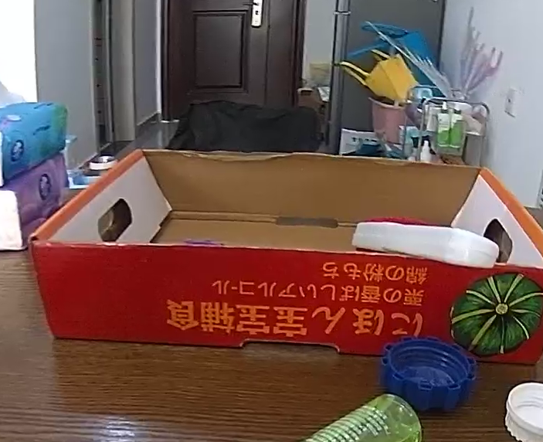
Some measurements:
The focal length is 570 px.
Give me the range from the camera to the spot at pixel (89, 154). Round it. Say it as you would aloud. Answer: Three hundred forty centimetres.
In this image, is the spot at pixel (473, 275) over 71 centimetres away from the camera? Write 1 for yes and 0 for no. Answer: 0
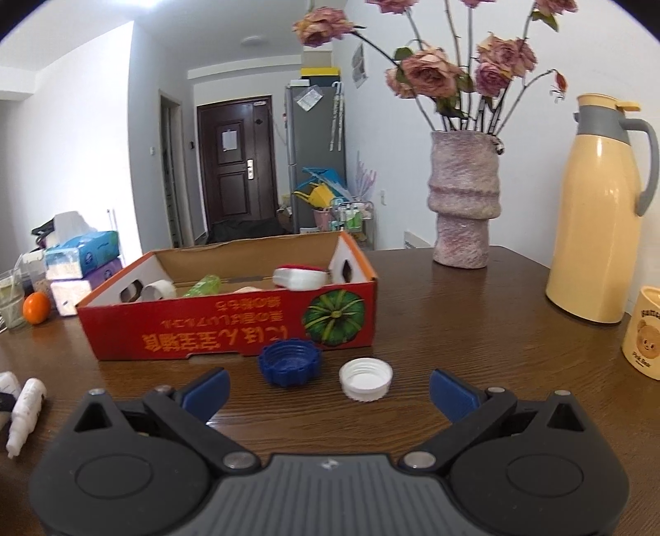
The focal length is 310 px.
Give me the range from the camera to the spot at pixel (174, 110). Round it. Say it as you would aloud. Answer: Three hundred eleven centimetres.
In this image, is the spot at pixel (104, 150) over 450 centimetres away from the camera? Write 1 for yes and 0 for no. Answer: 0
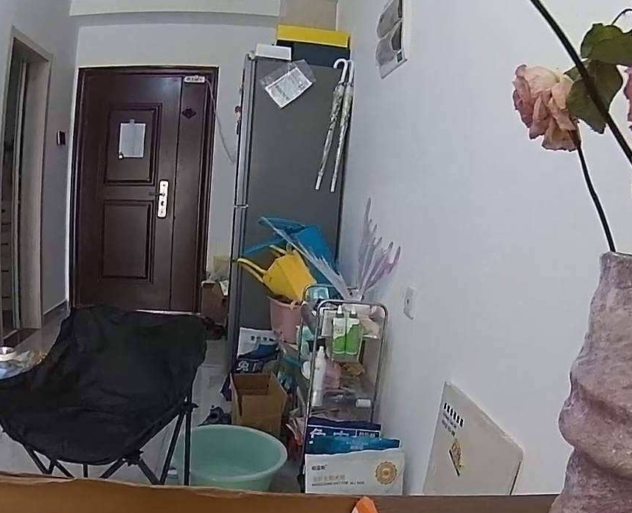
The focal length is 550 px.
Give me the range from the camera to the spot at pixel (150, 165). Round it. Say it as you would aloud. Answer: Four hundred thirty-four centimetres.
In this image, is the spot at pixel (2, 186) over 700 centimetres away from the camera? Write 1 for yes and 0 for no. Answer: 0
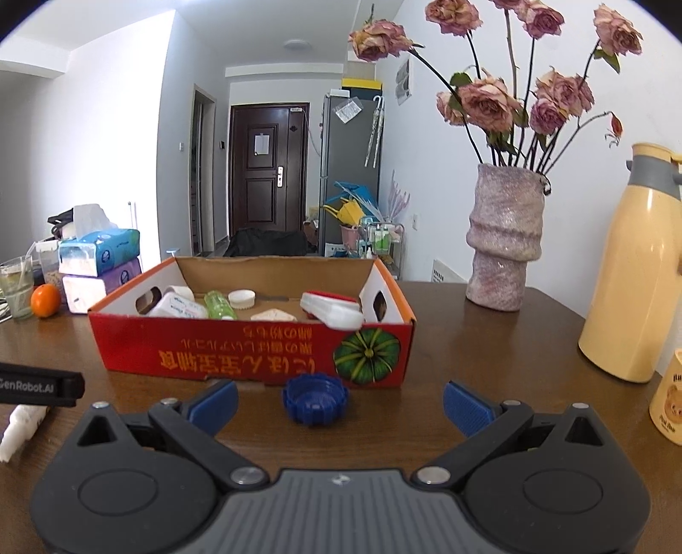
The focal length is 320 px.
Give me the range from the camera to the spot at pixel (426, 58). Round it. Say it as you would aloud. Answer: One hundred thirty-six centimetres.
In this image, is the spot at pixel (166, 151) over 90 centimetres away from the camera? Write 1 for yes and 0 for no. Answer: 1
